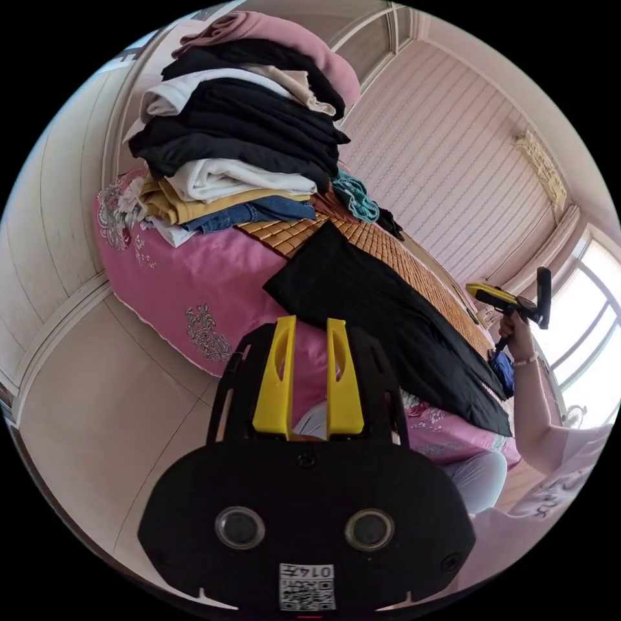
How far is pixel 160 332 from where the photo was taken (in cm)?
52.7

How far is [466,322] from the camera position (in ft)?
3.562

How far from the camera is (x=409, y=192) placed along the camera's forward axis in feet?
6.729

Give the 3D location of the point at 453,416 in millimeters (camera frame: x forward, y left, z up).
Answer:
(374, -392, -278)

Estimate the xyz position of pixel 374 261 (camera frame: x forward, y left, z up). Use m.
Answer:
(0.565, -0.199, 0.186)

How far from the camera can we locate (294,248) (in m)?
0.413

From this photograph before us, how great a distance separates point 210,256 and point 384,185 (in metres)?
2.830

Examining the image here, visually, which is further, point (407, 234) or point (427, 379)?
point (407, 234)

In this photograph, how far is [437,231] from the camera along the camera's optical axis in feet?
7.350

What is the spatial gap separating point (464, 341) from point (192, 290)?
101.7 cm

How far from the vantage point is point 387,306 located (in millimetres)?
439

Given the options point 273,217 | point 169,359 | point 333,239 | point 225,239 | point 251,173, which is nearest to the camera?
point 251,173

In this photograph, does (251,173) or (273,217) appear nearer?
(251,173)

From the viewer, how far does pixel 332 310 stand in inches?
13.35

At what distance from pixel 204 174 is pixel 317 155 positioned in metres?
0.253

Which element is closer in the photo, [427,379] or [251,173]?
[251,173]

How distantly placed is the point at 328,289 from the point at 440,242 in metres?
2.976

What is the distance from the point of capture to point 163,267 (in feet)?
1.009

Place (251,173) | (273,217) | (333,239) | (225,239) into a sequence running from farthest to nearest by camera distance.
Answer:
(333,239)
(273,217)
(225,239)
(251,173)

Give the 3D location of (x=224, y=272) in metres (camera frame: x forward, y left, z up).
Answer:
(0.304, 0.162, 0.082)

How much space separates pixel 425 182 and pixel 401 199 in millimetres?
457

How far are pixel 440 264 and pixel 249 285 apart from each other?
10.594ft

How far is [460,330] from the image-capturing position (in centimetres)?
84.1
